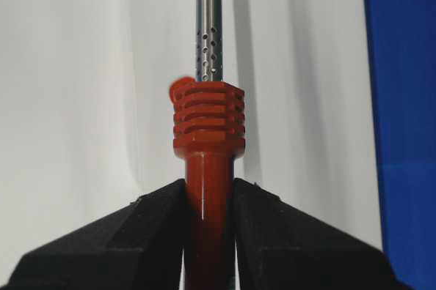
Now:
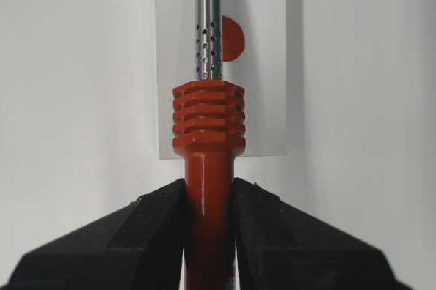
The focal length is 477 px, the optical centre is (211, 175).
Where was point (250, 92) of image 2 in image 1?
hidden
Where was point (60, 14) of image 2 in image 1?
[60, 80]
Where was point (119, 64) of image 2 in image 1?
[107, 118]
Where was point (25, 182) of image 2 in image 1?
[33, 215]
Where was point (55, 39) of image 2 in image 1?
[56, 100]
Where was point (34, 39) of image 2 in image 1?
[39, 100]
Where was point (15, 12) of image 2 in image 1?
[24, 80]
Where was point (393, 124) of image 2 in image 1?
[334, 157]
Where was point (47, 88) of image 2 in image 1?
[50, 139]
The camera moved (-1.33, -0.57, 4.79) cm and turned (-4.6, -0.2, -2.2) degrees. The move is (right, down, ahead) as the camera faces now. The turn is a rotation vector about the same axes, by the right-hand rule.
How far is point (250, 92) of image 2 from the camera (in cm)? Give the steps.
Same point in image 1: hidden, so can't triangulate
Depth ~ 20.4 cm
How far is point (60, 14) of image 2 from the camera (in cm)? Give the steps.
Same point in image 1: (60, 80)
Lens distortion: small
Without the rotation = (60, 80) rotated by (4.6, 0.2, 2.2) degrees = (63, 34)
Disparity in y = 34 - 14 = 20 px
Pixels from centre = 34 - 175 = -141 px
Depth = (focal length * move down - pixels from centre * move ahead) / disparity = (477 * (-0.57) - (-141) * 4.79) / 20 = (-271.89 - (-675.39)) / 20 = 403.5 / 20 = 20.2 cm
